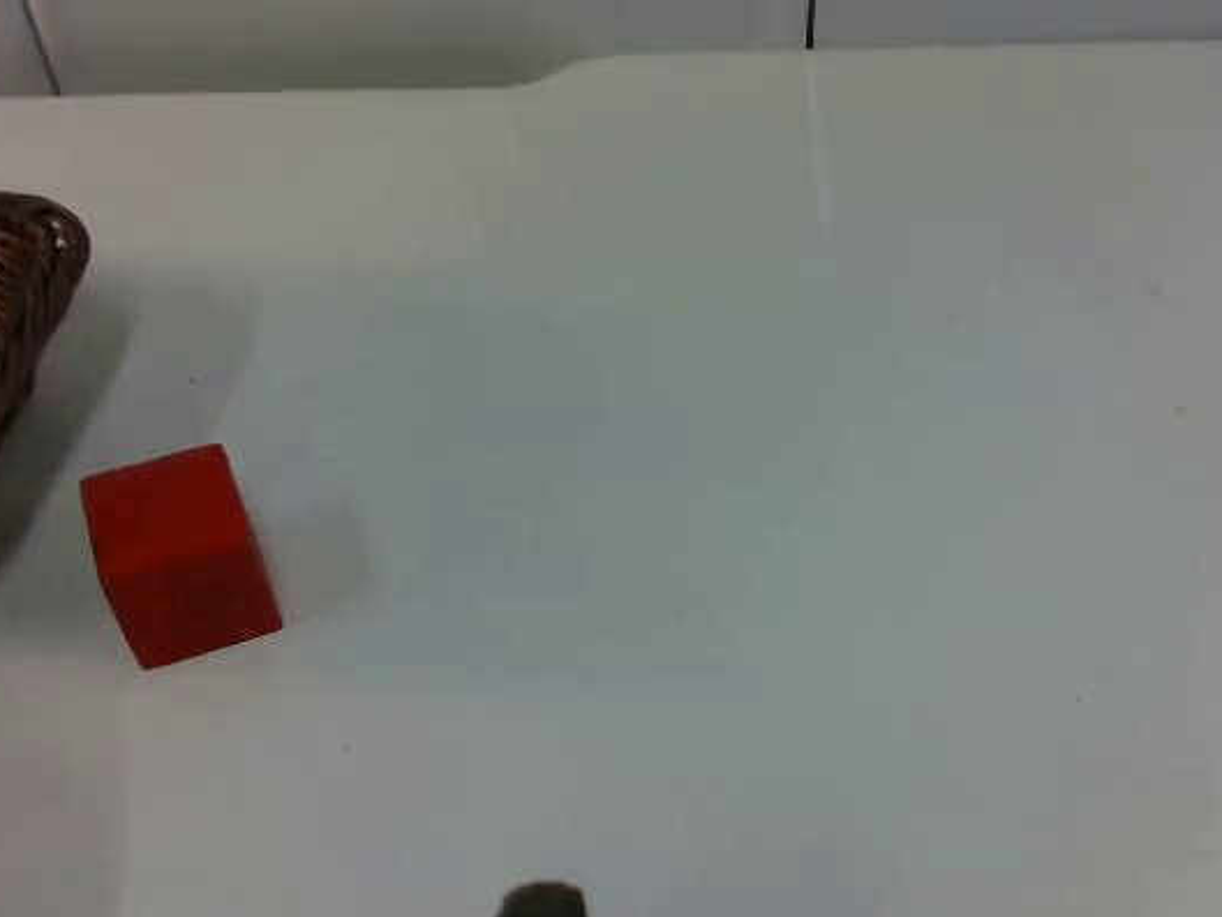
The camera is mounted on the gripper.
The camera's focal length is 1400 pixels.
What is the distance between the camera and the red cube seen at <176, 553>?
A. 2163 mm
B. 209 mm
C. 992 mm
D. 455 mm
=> D
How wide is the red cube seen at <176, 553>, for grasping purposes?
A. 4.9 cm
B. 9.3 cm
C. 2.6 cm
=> A
